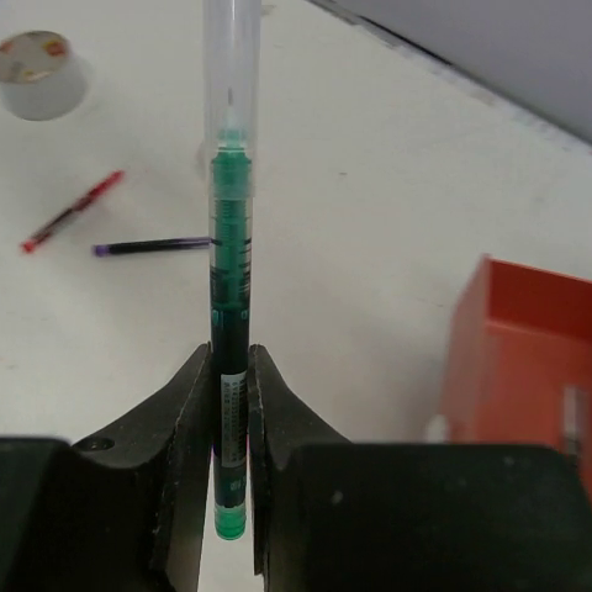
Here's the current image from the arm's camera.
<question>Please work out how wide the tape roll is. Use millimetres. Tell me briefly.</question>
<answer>Approximately 84 millimeters.</answer>
